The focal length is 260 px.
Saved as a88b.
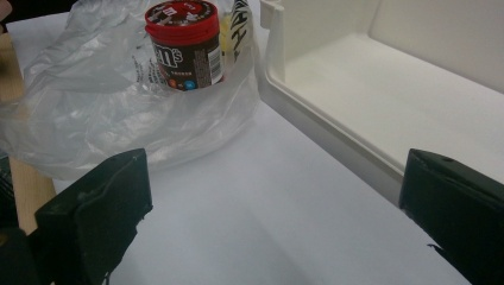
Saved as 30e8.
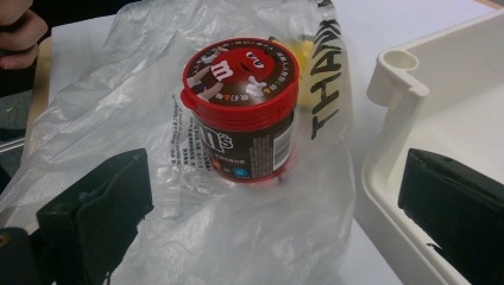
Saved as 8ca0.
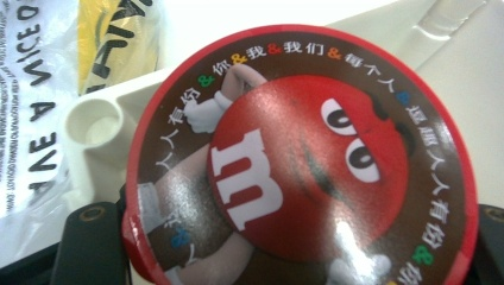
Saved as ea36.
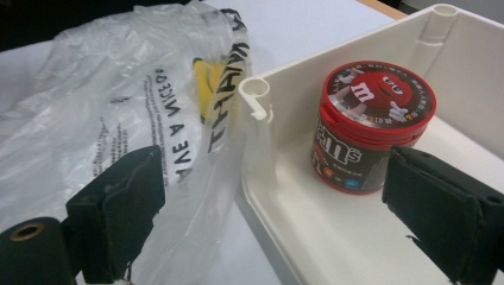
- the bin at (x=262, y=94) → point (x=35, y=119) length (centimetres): 17.4
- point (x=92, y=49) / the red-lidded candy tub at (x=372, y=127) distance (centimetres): 32.6
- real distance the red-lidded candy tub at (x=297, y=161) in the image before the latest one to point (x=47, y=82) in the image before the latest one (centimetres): 19.1
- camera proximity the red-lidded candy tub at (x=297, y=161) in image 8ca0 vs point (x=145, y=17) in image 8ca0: red-lidded candy tub at (x=297, y=161) in image 8ca0
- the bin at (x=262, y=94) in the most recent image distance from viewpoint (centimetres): 16.2
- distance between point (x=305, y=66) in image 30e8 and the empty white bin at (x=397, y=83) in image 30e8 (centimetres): 10.2
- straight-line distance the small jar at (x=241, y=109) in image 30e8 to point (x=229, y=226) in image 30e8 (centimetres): 6.0
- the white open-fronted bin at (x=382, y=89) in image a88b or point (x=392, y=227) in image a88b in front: point (x=392, y=227) in image a88b
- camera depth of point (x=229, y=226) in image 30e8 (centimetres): 13.4
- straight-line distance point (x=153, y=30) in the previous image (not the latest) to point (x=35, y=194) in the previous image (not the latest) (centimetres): 11.4
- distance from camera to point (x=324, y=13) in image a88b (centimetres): 29.3
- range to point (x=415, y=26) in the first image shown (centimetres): 30.4
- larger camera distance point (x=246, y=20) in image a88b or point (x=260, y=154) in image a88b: point (x=246, y=20) in image a88b
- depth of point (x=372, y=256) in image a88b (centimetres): 16.2
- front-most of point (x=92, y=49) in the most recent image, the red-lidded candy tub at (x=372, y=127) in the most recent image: red-lidded candy tub at (x=372, y=127) in the most recent image
